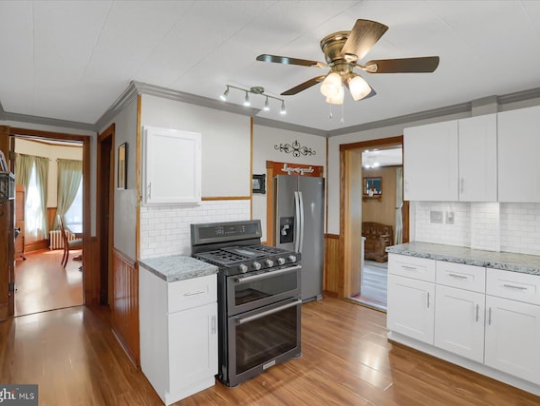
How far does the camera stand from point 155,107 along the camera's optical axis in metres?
2.76

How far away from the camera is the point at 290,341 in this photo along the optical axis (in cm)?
283

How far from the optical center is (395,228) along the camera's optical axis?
7560 mm

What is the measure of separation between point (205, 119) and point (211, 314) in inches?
71.2

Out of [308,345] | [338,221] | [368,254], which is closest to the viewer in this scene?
[308,345]

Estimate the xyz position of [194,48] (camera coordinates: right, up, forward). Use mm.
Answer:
(-494, 1004, 2048)

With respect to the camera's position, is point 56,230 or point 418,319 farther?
point 56,230

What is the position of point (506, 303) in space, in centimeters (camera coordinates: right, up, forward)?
(186, -79, 242)

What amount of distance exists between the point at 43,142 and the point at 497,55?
9178 mm

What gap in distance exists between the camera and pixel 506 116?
270cm

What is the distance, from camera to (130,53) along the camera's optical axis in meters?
2.10

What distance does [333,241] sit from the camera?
455 cm

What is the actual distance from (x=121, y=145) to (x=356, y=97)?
2311mm

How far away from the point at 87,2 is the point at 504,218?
3.67m

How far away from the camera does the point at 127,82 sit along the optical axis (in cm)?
263

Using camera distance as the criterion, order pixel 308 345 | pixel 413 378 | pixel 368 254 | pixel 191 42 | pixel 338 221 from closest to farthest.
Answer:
pixel 191 42 → pixel 413 378 → pixel 308 345 → pixel 338 221 → pixel 368 254

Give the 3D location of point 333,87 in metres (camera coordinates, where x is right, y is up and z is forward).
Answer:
(0.36, 0.64, 1.73)

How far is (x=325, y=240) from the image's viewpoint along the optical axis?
15.2ft

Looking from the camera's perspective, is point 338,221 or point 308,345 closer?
point 308,345

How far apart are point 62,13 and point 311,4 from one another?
130 cm

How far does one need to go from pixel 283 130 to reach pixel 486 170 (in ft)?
7.72

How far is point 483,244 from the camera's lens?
3.07 m

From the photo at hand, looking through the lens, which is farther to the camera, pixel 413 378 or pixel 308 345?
pixel 308 345
